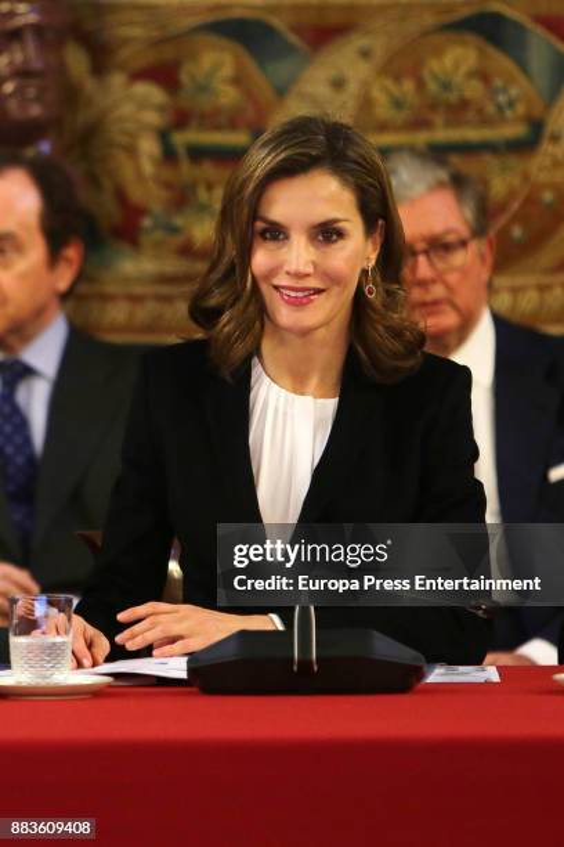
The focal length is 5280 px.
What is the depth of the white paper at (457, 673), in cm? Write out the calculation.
Opposite edges: (426, 674), (499, 674)
Actual span ≈ 6.3 cm
Apparent span = 499 − 426 = 73 px
Depth = focal length × actual span / apparent span = 5280 × 6.3 / 73 = 455.7 cm
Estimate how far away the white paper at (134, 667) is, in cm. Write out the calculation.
Opposite edges: (91, 669), (187, 669)
Actual span ≈ 8.2 cm
Apparent span = 187 − 91 = 96 px
Depth = focal length × actual span / apparent span = 5280 × 8.2 / 96 = 451.0 cm
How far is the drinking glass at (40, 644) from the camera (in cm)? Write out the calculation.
Opposite edges: (40, 594), (40, 682)
Actual span ≈ 7.5 cm
Apparent span = 682 − 594 = 88 px
Depth = focal length × actual span / apparent span = 5280 × 7.5 / 88 = 450.0 cm
